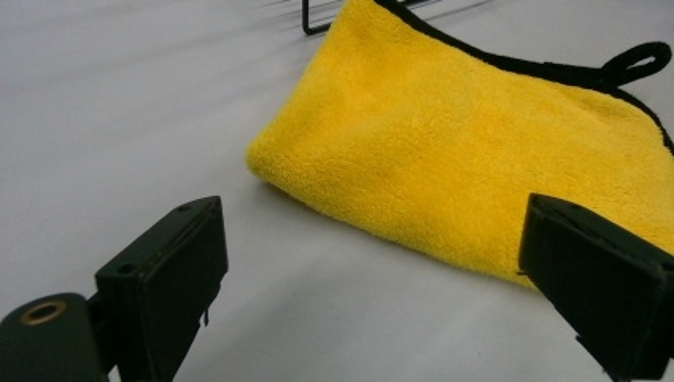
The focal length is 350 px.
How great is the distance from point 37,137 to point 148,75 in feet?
0.22

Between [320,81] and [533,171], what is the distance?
0.367 feet

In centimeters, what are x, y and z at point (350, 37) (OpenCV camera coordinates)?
(0.7, -8.7, 19.5)

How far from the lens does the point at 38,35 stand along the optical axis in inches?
8.64

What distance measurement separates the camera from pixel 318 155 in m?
0.15

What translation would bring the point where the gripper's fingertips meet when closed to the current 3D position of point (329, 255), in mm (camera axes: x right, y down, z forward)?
(-13, 19, 32)

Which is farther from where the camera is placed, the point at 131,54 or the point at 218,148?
the point at 131,54

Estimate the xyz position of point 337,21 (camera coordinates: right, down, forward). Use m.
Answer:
(0.000, -0.098, 0.198)

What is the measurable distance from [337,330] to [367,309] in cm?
1.4

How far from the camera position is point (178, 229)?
0.07m

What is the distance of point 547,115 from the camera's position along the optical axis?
7.47 inches

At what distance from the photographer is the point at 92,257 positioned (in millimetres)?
136

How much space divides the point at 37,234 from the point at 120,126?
0.214ft

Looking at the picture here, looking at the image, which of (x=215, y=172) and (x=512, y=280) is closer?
(x=512, y=280)

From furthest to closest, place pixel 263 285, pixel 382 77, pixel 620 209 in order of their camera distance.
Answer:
pixel 382 77, pixel 620 209, pixel 263 285

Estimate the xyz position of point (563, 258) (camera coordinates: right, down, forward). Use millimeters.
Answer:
(52, 15, 79)

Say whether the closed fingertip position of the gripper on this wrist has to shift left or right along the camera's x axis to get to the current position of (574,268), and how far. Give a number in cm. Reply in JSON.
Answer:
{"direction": "right", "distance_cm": 4.3}

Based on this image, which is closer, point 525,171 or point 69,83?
point 525,171

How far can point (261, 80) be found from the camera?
21.1 centimetres

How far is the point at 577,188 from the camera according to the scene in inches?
6.32

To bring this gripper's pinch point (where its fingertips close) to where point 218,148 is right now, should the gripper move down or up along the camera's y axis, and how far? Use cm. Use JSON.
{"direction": "up", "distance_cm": 2.9}

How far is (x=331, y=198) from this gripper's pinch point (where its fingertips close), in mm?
36

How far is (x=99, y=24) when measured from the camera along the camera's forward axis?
9.13 inches

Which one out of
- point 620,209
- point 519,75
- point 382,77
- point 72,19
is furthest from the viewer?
point 72,19

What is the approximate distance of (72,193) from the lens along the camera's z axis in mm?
153

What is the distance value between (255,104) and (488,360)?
0.550 feet
